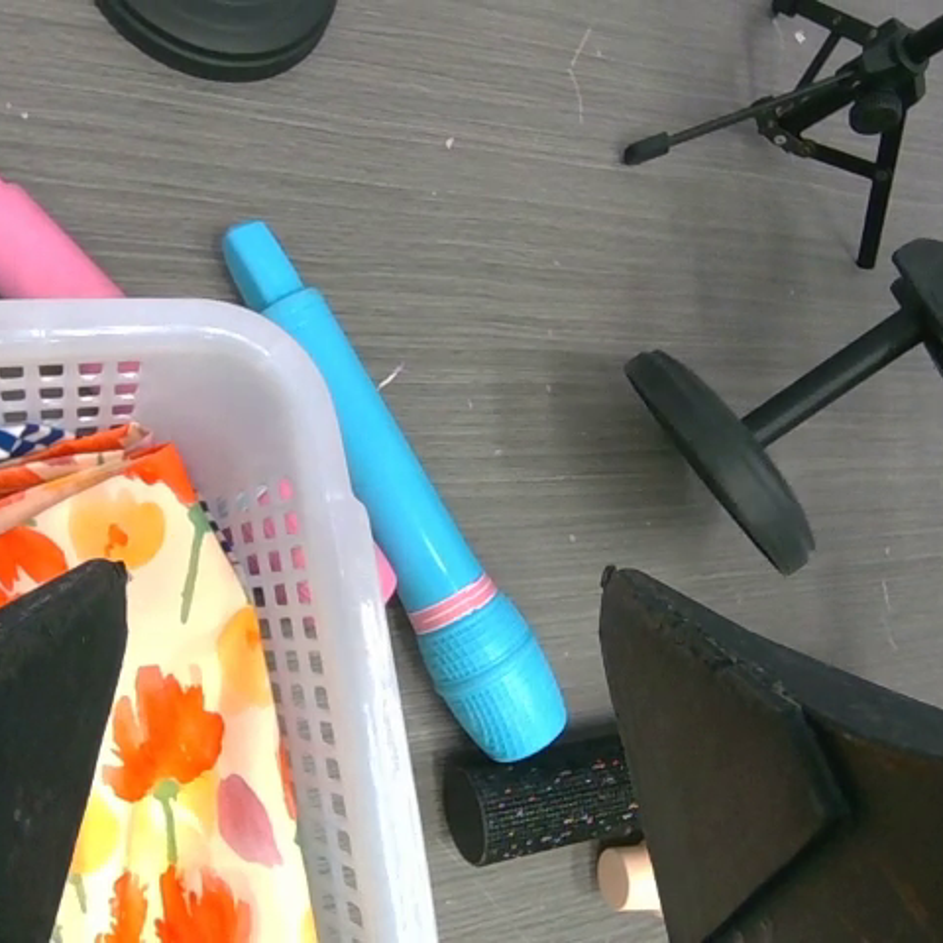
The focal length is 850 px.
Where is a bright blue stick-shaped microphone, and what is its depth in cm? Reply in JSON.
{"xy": [488, 666], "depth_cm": 32.0}
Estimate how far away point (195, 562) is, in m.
0.244
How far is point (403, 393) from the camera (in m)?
0.369
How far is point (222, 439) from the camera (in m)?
0.265
